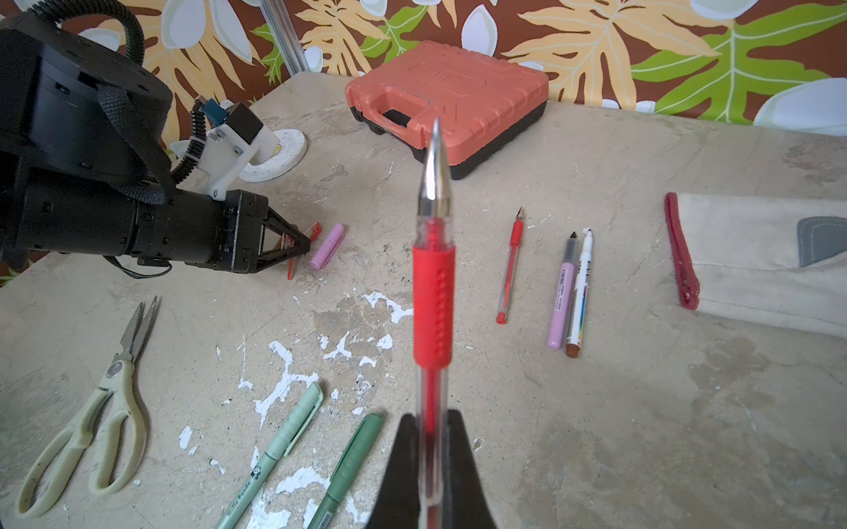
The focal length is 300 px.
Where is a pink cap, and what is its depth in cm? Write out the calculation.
Position in the image: (319, 261)
Endpoints: (314, 268), (342, 226)
Span in the image = √((342 - 314)² + (268 - 226)²) = 50 px
Actual span ≈ 5.8 cm
Depth = focal length · actual span / span in the image = 300 · 5.8 / 50 = 34.8 cm
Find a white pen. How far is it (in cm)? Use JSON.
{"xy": [580, 291], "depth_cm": 26.5}
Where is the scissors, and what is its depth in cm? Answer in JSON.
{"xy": [75, 437], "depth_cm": 26.8}
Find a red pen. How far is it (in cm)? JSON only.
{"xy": [519, 217], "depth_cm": 32.8}
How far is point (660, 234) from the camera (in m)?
0.295
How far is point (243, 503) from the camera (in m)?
0.219
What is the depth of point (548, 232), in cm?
31.9
